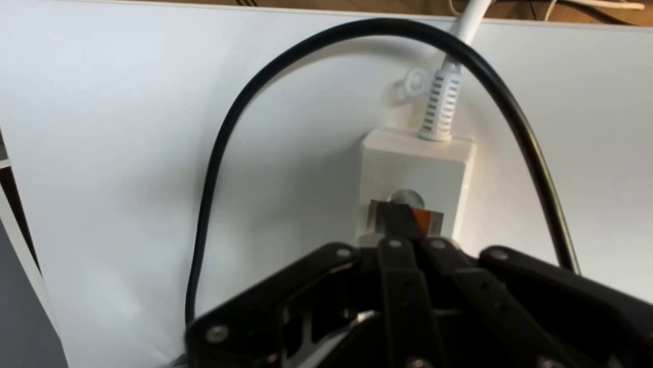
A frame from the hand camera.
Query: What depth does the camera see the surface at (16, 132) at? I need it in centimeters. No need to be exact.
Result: Maybe 31 centimeters.
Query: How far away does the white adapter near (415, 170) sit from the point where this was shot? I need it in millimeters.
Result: The depth is 167 millimeters.
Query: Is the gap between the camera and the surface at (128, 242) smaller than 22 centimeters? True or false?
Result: False.
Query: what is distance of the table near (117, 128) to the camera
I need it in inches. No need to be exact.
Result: 10 inches or so.
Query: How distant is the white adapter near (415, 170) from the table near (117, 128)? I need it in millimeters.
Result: That's roughly 217 millimeters.
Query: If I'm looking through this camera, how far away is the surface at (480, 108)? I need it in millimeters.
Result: About 175 millimeters.
